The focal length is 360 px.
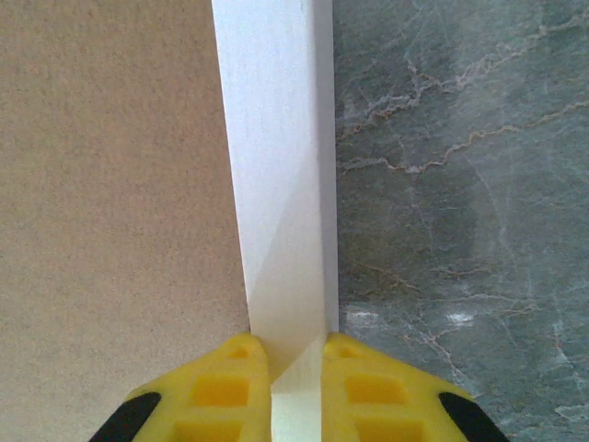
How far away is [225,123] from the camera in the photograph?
0.095 meters

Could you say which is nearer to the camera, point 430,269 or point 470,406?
point 470,406

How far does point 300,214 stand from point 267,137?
1.8 centimetres

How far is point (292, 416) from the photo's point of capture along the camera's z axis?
0.314 ft

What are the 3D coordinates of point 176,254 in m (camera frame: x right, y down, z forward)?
(-0.038, 0.012, 0.113)

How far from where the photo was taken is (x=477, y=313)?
0.099 m

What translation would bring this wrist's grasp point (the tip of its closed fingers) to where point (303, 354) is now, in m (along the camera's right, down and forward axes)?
(0.001, -0.002, -0.005)

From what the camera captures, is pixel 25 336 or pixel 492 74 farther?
pixel 25 336

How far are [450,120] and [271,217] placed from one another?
4.8 cm

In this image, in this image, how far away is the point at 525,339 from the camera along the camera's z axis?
9.9cm

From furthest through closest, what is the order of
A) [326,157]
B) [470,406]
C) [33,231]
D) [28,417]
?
[28,417] > [33,231] > [326,157] > [470,406]

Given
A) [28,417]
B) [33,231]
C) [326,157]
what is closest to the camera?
[326,157]

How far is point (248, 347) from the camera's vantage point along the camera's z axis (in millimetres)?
82

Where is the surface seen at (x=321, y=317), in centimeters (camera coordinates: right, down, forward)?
(0.5, 2.3, 8.4)

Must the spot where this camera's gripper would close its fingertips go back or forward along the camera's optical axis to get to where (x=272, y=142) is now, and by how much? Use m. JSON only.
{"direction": "back", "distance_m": 0.018}

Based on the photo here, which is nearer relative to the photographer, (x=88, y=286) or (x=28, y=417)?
(x=88, y=286)

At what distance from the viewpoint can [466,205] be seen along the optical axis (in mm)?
90

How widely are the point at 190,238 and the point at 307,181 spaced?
5.1 centimetres

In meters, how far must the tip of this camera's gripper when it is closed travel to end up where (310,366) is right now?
0.005

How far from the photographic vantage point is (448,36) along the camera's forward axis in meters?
0.078

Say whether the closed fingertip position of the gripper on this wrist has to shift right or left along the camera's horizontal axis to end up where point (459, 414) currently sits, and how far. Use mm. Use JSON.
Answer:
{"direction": "right", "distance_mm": 26}

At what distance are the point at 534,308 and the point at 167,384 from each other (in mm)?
92

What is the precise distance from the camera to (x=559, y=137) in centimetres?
8.0

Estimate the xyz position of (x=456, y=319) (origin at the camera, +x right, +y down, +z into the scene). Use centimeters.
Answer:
(4.5, 2.9, 10.1)

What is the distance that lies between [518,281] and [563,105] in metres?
0.044

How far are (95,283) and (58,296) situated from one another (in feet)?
0.064

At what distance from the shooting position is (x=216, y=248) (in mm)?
109
